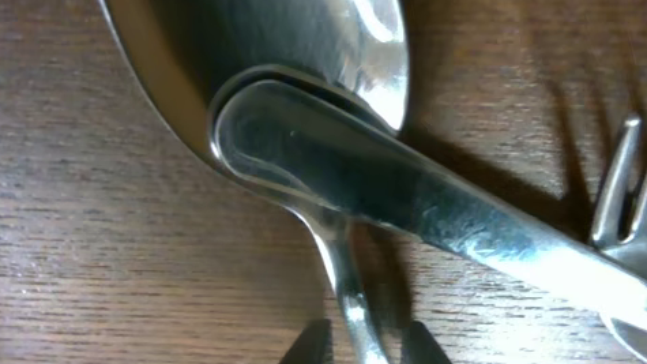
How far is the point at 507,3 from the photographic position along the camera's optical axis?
2.72 inches

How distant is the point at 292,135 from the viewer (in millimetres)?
75

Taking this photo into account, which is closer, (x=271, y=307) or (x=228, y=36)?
(x=228, y=36)

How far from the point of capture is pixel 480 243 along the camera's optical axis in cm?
7.9

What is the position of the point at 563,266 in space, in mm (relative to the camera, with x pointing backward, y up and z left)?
(-78, -16, -44)

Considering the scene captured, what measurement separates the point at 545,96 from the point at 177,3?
6.4cm

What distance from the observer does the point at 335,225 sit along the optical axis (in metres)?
0.086

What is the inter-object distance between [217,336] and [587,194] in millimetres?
87

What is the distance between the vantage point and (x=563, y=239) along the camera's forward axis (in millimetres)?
77

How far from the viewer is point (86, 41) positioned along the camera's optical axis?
8.2cm

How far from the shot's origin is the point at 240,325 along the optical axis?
10.4 cm

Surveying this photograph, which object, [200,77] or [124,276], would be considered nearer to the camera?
[200,77]

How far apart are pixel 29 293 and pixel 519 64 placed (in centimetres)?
11.7

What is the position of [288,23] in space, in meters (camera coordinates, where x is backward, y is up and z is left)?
(-0.072, 0.026, 0.006)

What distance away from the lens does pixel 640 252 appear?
79mm

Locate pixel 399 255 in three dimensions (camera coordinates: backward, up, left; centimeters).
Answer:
(-9.1, -1.5, -1.6)

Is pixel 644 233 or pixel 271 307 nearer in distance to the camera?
pixel 644 233

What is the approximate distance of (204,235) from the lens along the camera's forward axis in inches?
3.75

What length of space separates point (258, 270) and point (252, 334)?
18mm

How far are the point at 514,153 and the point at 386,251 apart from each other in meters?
0.032
